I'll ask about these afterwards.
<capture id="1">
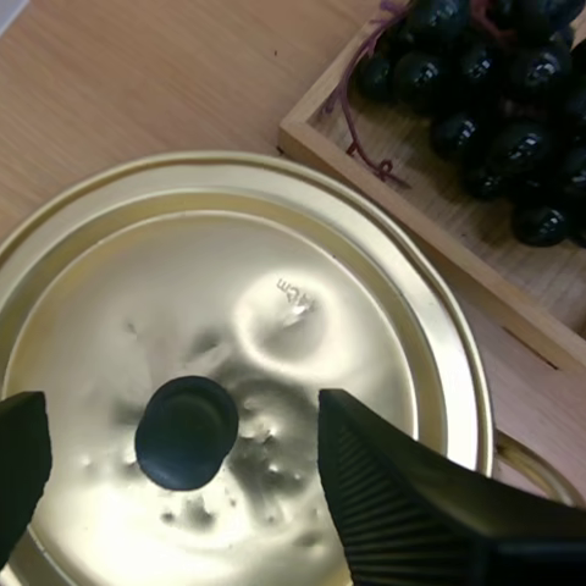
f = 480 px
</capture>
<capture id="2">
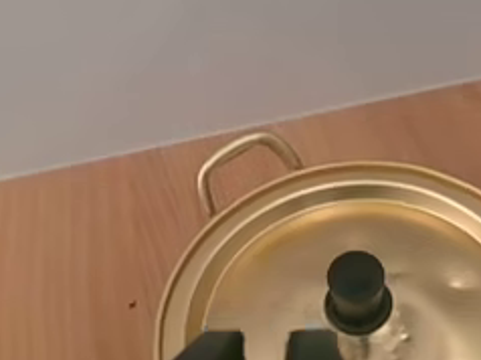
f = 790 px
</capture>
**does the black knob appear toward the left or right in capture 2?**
Right

